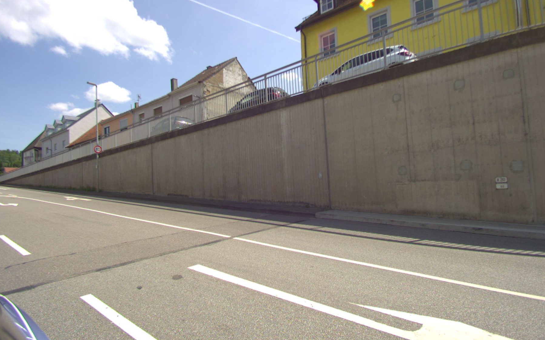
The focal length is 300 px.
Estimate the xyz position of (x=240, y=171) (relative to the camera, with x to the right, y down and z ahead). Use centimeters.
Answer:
(-141, 8, 1329)

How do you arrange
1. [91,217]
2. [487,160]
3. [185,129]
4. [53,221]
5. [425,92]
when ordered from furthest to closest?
[185,129], [91,217], [53,221], [425,92], [487,160]

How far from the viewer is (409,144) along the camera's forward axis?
8.96 meters

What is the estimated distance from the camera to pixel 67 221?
947 cm

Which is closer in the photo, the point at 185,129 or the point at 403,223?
the point at 403,223

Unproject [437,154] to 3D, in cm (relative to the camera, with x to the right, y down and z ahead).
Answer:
(458, -41, 851)

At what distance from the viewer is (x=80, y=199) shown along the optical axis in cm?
1830

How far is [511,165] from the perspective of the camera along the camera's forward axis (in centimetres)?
755

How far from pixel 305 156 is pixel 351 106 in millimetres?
2362

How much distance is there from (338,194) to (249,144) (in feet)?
15.2

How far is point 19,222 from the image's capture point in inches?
373

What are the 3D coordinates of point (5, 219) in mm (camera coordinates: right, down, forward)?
(-9199, 1667, 10068)

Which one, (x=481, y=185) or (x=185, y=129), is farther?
(x=185, y=129)

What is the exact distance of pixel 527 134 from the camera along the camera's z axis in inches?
289

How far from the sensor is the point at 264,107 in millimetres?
12310

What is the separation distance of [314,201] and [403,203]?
9.73ft

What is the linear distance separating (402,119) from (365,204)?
9.01ft

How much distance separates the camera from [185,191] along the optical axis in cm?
1591

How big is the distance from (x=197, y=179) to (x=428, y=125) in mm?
10653

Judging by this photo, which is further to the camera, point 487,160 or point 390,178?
point 390,178

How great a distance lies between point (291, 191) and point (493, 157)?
6.19 m

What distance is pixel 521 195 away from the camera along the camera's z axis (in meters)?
7.42

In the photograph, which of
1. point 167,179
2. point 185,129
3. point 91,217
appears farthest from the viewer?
point 167,179
